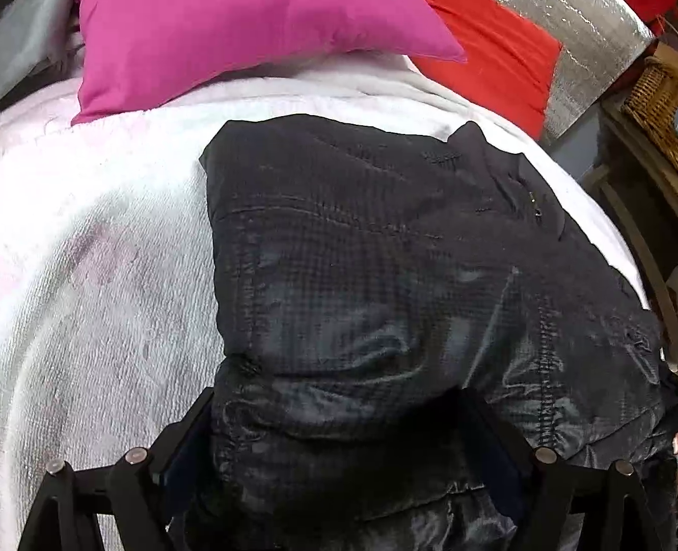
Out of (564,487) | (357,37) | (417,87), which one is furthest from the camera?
(417,87)

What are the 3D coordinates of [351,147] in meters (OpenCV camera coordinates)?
(0.008, -0.080, 0.184)

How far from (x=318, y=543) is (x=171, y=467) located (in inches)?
2.23

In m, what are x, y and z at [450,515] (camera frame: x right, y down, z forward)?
(0.043, 0.089, 0.087)

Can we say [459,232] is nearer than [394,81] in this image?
Yes

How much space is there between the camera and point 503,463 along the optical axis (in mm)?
66

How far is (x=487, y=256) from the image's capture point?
156 mm

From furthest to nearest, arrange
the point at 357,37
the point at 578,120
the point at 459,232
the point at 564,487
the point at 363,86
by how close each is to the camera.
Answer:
the point at 578,120 > the point at 363,86 > the point at 357,37 > the point at 459,232 > the point at 564,487

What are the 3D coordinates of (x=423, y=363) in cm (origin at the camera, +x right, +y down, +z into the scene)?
(3.1, 3.2, 10.8)

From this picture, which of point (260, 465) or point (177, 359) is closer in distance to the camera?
point (260, 465)

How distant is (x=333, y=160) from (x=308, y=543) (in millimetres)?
173

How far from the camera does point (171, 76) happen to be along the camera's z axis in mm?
179

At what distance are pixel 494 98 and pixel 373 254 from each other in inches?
24.01

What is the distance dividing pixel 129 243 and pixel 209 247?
0.04 metres

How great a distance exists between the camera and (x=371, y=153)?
0.616ft

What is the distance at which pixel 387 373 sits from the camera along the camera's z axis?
0.10 meters

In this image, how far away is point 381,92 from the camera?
12.35 inches

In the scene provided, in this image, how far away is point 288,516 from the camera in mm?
80

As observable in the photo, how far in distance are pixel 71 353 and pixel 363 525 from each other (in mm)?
134

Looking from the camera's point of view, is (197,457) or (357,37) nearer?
(197,457)

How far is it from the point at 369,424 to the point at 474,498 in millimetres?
55

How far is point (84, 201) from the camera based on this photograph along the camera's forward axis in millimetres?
128

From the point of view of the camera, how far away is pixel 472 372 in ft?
0.37
